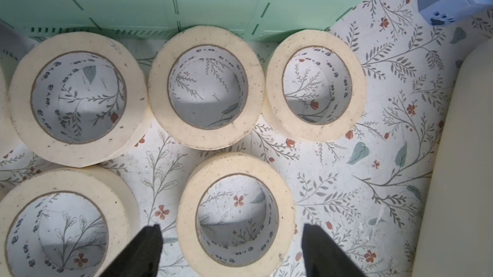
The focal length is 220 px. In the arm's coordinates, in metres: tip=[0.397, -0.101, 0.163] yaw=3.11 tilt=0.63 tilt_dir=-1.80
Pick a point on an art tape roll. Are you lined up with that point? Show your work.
Art tape roll: at (206, 74)
Spot straight below the gripper: (211, 189)
Gap right in the image ≈ -0.006 m
Gap up in the image ≈ 0.114 m
Image right, in the arm's axes = (cos(yaw), sin(yaw)) = (cos(3.11), sin(3.11)) = (-1.000, 0.032)
Image up, in the arm's axes = (-sin(yaw), cos(yaw)) = (-0.032, -1.000)
Move = gap right · image right + gap up · image up = -0.006 · (-1.000, 0.032) + 0.114 · (-0.032, -1.000) = (0.002, -0.114) m
Target = tip + move = (0.397, -0.101) + (0.002, -0.114) = (0.399, -0.215) m
Length of the move = √(0.002² + (-0.114)²) = 0.114 m
Lined up (within 0.02 m)? 0.114 ≥ 0.02, so no
